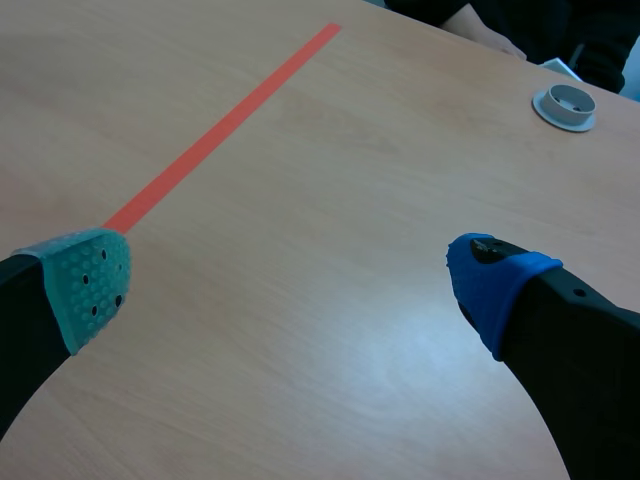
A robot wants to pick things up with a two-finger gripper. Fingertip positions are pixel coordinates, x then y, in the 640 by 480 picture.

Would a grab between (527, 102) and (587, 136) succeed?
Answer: No

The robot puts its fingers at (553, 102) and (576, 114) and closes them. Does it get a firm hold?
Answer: No

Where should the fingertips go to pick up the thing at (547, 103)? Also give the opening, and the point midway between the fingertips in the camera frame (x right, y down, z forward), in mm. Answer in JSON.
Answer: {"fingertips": [[535, 92], [594, 124]], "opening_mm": 81, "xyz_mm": [303, -164, 490]}

